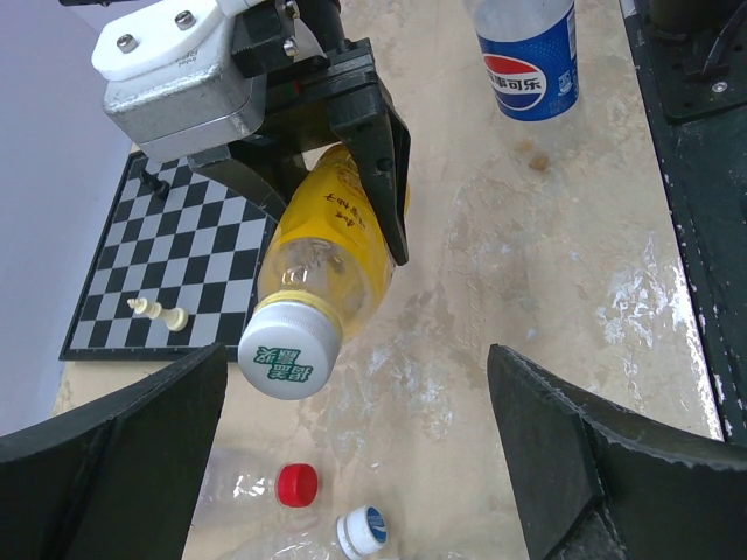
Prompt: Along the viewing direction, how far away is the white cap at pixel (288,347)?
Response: Around 14.0 cm.

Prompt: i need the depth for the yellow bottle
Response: Around 16.7 cm.

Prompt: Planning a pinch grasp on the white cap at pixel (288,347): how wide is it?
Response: Around 2.9 cm.

